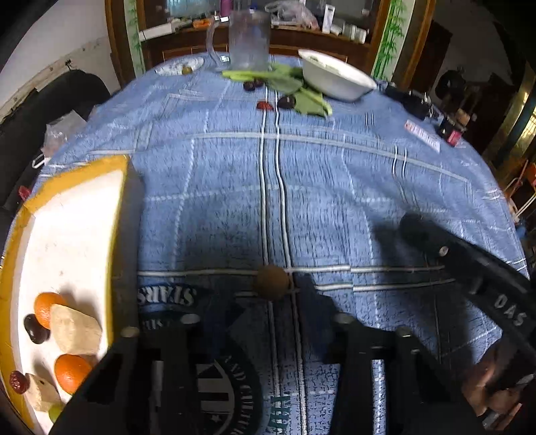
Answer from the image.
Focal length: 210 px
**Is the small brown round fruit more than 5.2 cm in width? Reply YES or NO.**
NO

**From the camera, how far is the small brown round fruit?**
about 12.0 cm

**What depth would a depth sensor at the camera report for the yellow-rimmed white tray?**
about 10.9 cm

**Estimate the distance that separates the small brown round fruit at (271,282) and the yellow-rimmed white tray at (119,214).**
about 10.8 cm

